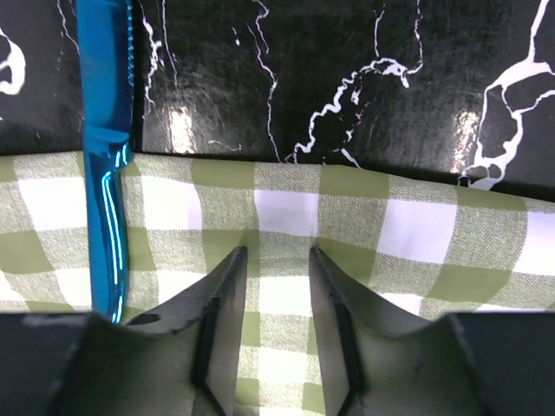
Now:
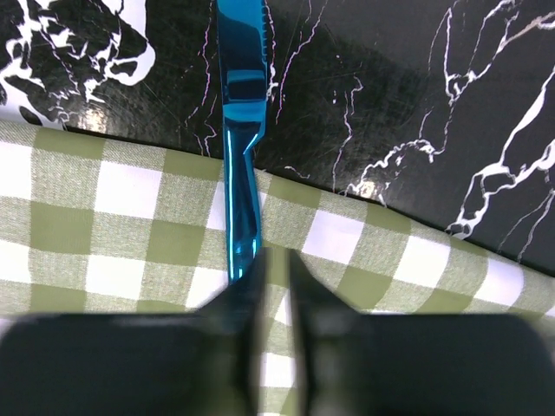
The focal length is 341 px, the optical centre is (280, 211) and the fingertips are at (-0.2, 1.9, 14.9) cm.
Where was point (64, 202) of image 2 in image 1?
[4, 228]
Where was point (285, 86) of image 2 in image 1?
[170, 41]
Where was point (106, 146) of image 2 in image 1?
[15, 165]
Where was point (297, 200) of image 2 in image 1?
[226, 184]
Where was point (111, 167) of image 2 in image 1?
[29, 185]
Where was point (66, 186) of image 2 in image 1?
[0, 213]
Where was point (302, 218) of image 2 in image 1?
[241, 203]
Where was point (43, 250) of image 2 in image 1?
[13, 272]
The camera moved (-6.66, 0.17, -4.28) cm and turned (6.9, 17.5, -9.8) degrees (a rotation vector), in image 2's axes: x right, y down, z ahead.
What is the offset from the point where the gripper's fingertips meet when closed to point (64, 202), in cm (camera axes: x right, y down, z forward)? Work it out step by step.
Same point in image 1: (4, 228)
Lens distortion: small
With the camera's turn undone = (4, 228) rotated by (-6.9, -17.5, 9.8) degrees = (-240, 206)
Disparity in x = -240 - 64 = -304 px
Pixels from centre = -240 - 280 = -520 px
Depth = (focal length * move right - pixels from centre * move ahead) / disparity = (341 * (-6.66) - (-520) * (-4.28)) / (-304) = (-2271.06 - 2225.6) / (-304) = -4496.66 / (-304) = 14.8 cm
Right of the camera = (x - centre x) * depth / focal length = (64 - 280) * 14.8 / 341 = -9.4 cm
Down from the camera = (y - centre y) * depth / focal length = (202 - 211) * 14.8 / 341 = -0.4 cm
From the fingertips = (right, down, depth) - fingertips = (-9.4, -0.4, 14.8) - (-0.2, 1.9, 14.9) = (-9.2, -2.3, -0.1) cm
Is that point where the fingertips would close? no
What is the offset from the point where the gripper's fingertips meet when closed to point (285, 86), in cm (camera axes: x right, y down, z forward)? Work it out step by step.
Same point in image 1: (170, 41)
Lens distortion: small
With the camera's turn undone = (170, 41) rotated by (-6.9, -17.5, 9.8) degrees = (82, 43)
Disparity in x = 82 - 285 = -203 px
Pixels from centre = 82 - 280 = -198 px
Depth = (focal length * move right - pixels from centre * move ahead) / disparity = (341 * (-6.66) - (-198) * (-4.28)) / (-203) = (-2271.06 - 847.44) / (-203) = -3118.5 / (-203) = 15.4 cm
Right of the camera = (x - centre x) * depth / focal length = (285 - 280) * 15.4 / 341 = 0.2 cm
Down from the camera = (y - centre y) * depth / focal length = (86 - 211) * 15.4 / 341 = -5.6 cm
From the fingertips = (right, down, depth) - fingertips = (0.2, -5.6, 15.4) - (-0.2, 1.9, 14.9) = (0.4, -7.5, 0.5) cm
Is that point where the fingertips would close? no
